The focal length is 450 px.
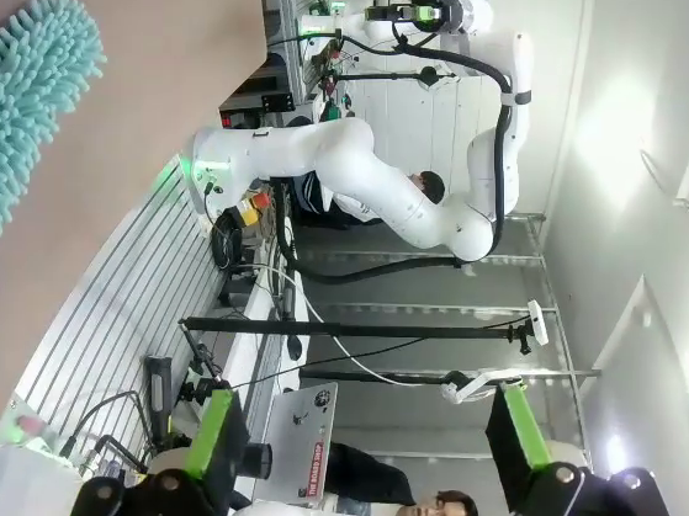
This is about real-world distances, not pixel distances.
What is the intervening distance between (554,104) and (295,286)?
3.048 m

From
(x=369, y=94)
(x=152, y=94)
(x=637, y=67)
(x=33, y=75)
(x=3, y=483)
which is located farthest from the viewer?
(x=369, y=94)

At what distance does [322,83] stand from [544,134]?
2.335m

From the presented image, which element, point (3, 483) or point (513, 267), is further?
point (513, 267)

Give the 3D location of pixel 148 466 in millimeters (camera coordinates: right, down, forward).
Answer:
(-383, 396, 743)

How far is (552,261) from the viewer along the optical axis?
3.823m

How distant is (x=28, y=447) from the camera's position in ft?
1.434

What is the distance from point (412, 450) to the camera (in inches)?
100.03

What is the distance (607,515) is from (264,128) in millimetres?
973

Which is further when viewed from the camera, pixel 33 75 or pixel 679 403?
pixel 679 403

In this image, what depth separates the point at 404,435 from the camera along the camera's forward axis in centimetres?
262.2

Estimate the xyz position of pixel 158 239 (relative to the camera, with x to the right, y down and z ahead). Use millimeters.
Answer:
(-369, -39, 836)

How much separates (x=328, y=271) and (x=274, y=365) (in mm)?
2519

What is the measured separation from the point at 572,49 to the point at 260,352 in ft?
10.956

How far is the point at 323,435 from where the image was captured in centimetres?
108.3

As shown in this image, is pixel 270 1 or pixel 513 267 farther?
pixel 513 267

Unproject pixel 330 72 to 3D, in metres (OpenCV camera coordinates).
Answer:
(-0.080, -1.022, 2.317)

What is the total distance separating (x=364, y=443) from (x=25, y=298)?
2.558 metres

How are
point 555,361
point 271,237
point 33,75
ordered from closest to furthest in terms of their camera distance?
point 33,75 < point 271,237 < point 555,361

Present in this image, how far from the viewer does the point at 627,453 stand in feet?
7.034

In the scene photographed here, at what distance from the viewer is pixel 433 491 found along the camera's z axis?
7.654 feet

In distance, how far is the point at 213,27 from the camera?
69.8cm

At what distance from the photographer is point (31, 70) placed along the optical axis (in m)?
0.286
